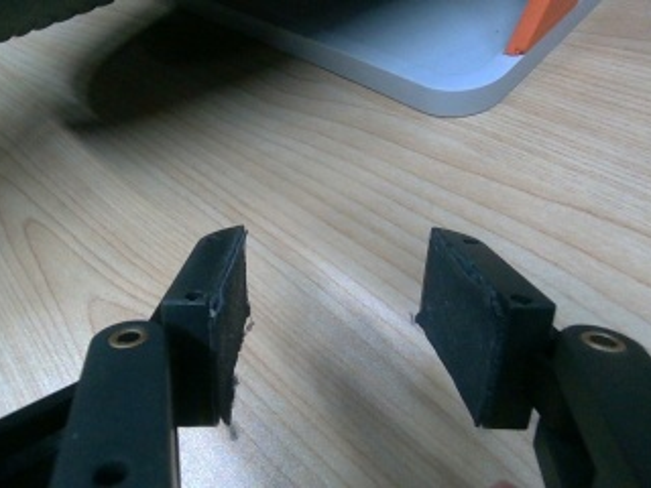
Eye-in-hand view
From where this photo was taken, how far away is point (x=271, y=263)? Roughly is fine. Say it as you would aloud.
Fifteen centimetres
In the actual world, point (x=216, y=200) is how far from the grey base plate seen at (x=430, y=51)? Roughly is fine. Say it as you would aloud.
Ten centimetres
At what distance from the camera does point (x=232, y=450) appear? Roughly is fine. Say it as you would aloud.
Twelve centimetres
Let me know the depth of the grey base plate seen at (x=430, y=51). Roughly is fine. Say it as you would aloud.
Eighteen centimetres
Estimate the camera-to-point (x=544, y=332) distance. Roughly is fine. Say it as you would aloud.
Seven centimetres
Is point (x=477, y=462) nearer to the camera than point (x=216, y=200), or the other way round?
Point (x=477, y=462)
